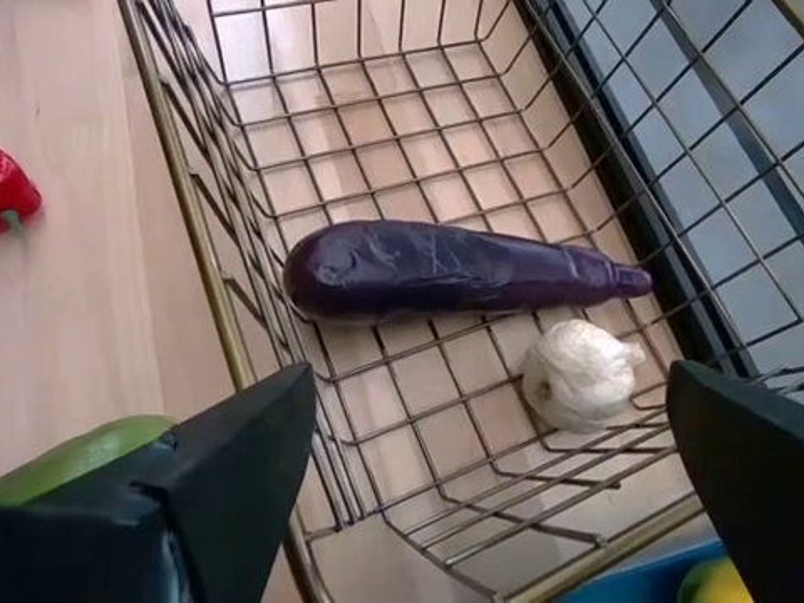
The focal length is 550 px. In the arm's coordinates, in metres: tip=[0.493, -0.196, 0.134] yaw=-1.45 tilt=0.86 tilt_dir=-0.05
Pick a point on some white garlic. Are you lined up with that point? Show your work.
White garlic: at (578, 360)
Going straight down, the gripper lands at: (395, 495)
Offset right in the picture ≈ 0.066 m
Offset up in the picture ≈ 0.047 m
Picture right, in the arm's axes = (cos(yaw), sin(yaw)) = (cos(-1.45), sin(-1.45)) = (0.121, -0.993)
Picture up, in the arm's axes = (-sin(yaw), cos(yaw)) = (0.993, 0.121)
Move = offset right · picture right + offset up · picture up = 0.066 · (0.121, -0.993) + 0.047 · (0.993, 0.121) = (0.055, -0.060) m
Target = tip + move = (0.493, -0.196) + (0.055, -0.060) = (0.548, -0.256) m
Distance to move = √(0.055² + (-0.060)²) = 0.081 m
Lined up (within 0.02 m)? 0.081 ≥ 0.02, so no
